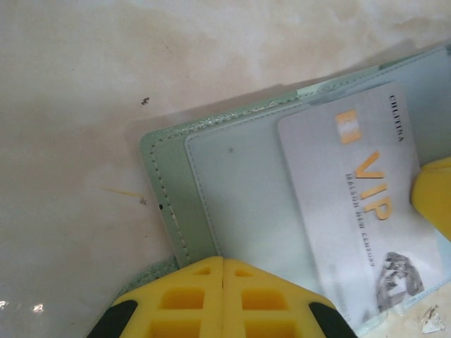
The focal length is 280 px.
What's the forward offset of the pale silver credit card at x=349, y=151 from the fingertips along the tool axis? [centimetres]

2.7 centimeters

In the image from the wrist camera, what shift lines the gripper up on the pale silver credit card? [centimetres]

right by 4.7 centimeters and up by 3.4 centimeters

